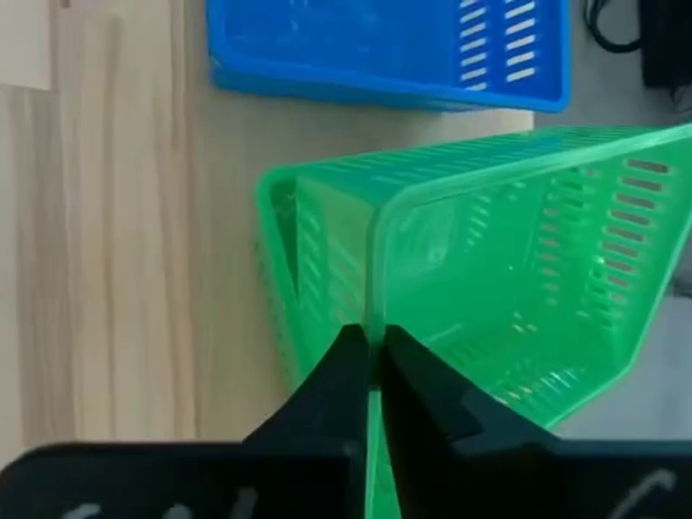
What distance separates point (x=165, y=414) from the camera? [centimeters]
32.0 centimeters

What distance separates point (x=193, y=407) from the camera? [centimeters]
32.9 centimeters

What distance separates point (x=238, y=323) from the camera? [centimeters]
34.3 centimeters

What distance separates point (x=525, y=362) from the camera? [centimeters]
22.2 centimeters

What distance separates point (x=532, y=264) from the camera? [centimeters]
23.6 centimeters

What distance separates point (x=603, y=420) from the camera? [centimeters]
202.8 centimeters

